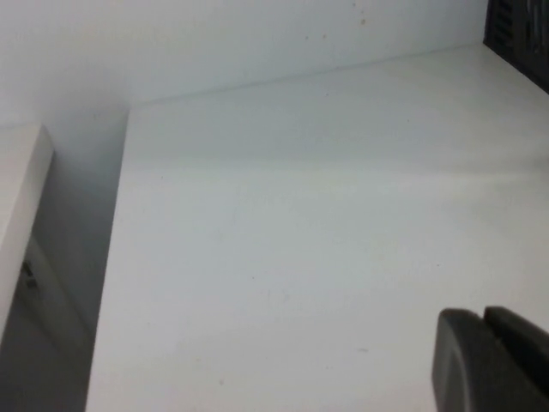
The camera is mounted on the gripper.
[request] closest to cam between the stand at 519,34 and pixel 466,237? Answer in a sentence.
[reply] Depth-wise, of the stand at 519,34 and pixel 466,237, the nearer is pixel 466,237.
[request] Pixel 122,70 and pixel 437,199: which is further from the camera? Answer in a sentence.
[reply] Between pixel 122,70 and pixel 437,199, the one lying at greater depth is pixel 122,70.
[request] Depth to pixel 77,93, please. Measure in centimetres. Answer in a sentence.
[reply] The range from the camera to pixel 77,93 is 51.1 cm.
